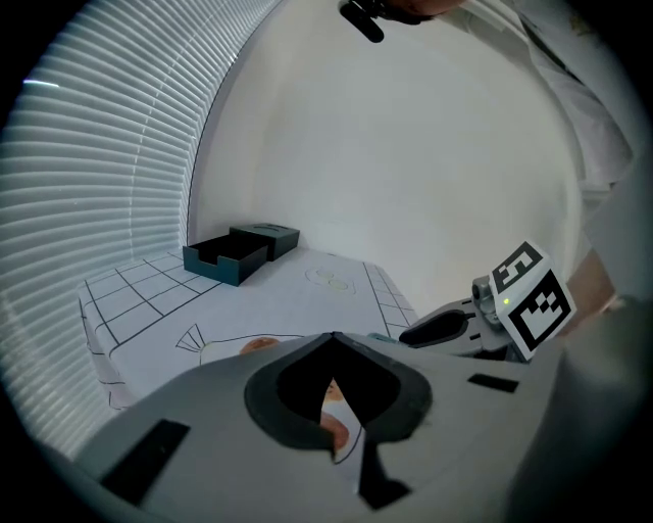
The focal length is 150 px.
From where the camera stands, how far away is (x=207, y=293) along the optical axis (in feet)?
0.66

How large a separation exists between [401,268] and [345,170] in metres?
0.45

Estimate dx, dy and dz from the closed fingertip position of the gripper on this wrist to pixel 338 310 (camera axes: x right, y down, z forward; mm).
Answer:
(11, 33, 149)

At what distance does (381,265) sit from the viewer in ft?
1.99

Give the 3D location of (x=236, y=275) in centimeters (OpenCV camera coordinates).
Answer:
(-15.5, 2.6, 23.9)

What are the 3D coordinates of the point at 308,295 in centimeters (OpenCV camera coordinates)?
(-3.5, 6.6, 28.2)

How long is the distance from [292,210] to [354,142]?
0.37m

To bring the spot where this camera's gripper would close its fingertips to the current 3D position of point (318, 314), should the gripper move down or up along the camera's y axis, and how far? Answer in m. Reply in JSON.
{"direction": "down", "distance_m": 0.032}

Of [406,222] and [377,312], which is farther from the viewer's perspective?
[406,222]

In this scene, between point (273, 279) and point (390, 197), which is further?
point (390, 197)

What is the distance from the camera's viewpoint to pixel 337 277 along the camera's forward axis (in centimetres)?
40.1

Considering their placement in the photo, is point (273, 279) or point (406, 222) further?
point (406, 222)

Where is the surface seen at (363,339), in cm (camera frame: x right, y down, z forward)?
(2.4, 5.2, 9.3)

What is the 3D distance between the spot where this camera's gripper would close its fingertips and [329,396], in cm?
7.2

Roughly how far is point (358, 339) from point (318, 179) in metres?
0.59

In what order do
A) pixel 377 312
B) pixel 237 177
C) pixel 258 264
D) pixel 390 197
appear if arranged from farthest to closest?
pixel 390 197, pixel 237 177, pixel 258 264, pixel 377 312

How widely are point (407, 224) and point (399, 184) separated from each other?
0.16 metres

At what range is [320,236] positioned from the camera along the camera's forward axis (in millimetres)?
604

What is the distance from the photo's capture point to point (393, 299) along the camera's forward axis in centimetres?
34.1

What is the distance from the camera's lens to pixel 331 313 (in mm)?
246

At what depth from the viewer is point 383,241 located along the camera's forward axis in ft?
1.93

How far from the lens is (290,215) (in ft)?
1.95

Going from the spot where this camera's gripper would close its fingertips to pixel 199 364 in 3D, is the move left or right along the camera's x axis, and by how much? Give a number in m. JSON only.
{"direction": "left", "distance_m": 0.128}

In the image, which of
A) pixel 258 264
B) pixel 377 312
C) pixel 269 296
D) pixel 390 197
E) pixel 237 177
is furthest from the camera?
pixel 390 197

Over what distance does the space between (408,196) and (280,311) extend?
1.962 feet

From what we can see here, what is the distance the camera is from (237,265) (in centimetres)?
23.4

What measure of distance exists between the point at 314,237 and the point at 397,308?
0.41m
